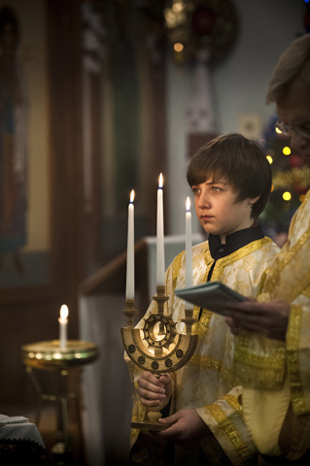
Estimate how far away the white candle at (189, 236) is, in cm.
222.8
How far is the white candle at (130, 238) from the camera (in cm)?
224.1
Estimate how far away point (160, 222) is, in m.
2.232
